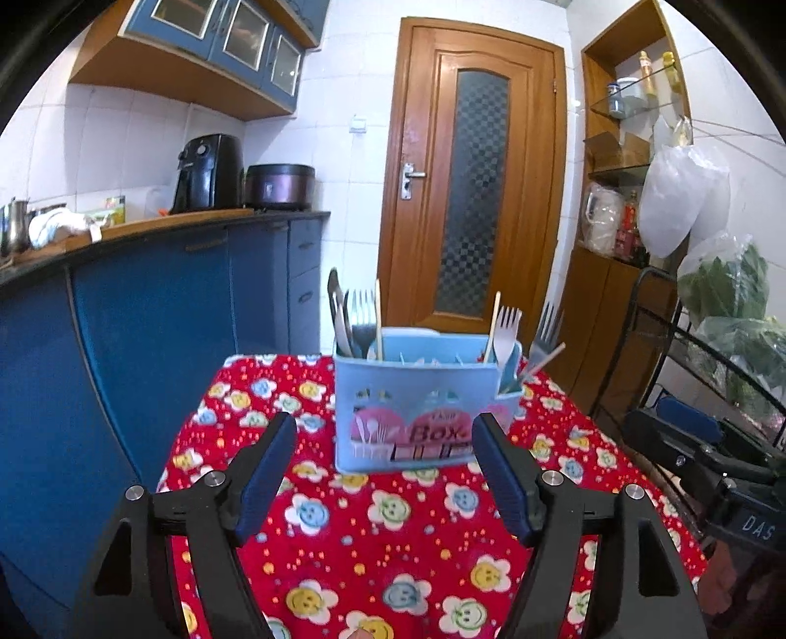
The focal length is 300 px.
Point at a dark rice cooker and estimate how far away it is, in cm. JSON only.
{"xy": [285, 187], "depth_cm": 107.9}
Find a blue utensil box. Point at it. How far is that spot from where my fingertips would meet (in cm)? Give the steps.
Where the fingertips would meet: pixel (386, 415), depth ≈ 13.1 cm
Blue utensil box: pixel (405, 411), depth ≈ 26.5 cm
Ahead = object depth - fingertip depth = 26.5 - 13.1 = 13.4 cm
Right of the fingertips ≈ 1.7 cm
Down from the fingertips ≈ 3.2 cm
Total distance = √(ahead² + right² + down²) = √(13.4² + 1.7² + 3.2²) = 13.9 cm
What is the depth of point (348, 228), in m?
1.42
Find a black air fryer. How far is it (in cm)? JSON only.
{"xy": [211, 160], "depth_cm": 72.8}
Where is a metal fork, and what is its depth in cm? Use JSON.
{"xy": [361, 300], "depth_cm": 29.3}
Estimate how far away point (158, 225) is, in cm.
41.2
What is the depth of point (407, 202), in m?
1.33
